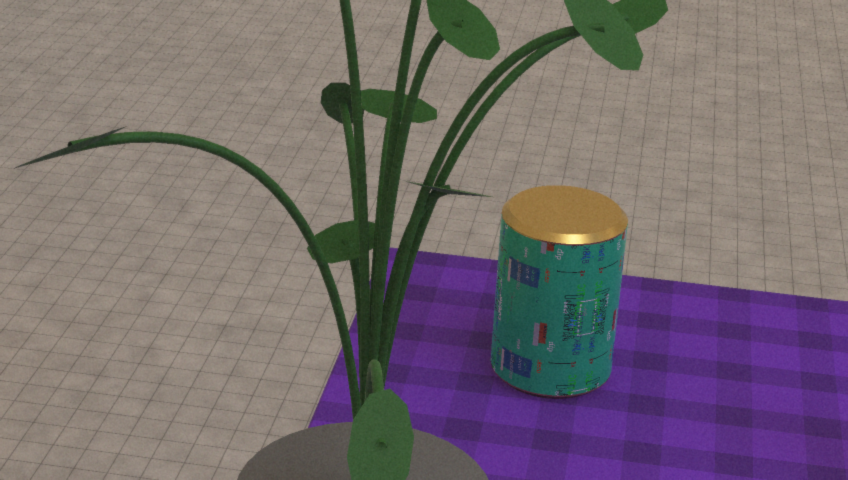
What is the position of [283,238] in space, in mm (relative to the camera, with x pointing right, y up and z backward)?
(-259, 3, -3073)

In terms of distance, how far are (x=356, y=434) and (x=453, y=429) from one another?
42.7cm

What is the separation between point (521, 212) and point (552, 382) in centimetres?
10.4

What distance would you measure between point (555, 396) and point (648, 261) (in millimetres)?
2095

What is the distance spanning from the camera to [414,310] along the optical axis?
1.084 metres

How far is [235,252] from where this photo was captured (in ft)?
9.892

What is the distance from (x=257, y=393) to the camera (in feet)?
8.517

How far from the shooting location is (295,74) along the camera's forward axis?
3.811 metres

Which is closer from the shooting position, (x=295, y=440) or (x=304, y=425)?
(x=295, y=440)

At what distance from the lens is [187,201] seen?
3.194 m

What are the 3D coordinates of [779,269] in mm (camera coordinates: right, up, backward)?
(651, -54, -3054)

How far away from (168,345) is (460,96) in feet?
4.073

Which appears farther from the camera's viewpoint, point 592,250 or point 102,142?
point 592,250

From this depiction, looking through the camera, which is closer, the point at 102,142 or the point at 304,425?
the point at 102,142

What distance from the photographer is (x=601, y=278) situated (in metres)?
0.962

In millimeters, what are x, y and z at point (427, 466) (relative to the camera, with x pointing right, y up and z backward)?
(2, -102, -749)

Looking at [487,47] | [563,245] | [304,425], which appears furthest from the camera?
[304,425]

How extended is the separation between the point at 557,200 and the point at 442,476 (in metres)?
0.284

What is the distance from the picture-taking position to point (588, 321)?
0.971m

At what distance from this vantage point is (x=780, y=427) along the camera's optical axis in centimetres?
97.9

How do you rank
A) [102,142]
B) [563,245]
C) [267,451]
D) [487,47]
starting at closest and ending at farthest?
1. [102,142]
2. [487,47]
3. [267,451]
4. [563,245]

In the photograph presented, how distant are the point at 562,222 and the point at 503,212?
0.122ft

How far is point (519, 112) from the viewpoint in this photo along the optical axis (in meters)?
3.670
